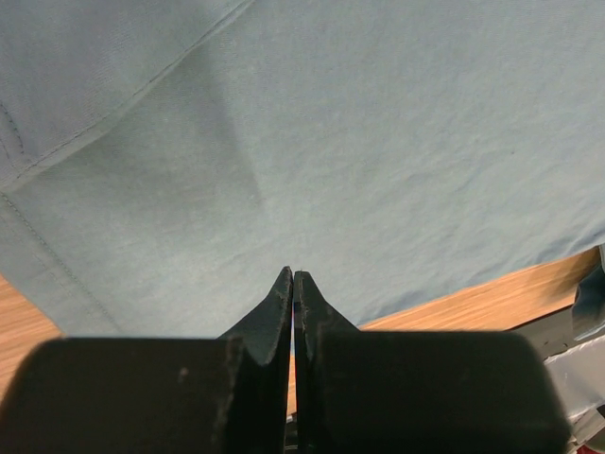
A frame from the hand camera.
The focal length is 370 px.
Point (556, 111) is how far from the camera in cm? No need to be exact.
around 20 centimetres

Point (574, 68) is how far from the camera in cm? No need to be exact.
around 19 centimetres

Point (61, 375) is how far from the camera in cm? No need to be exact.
around 3 centimetres

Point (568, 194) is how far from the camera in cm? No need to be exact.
around 26 centimetres

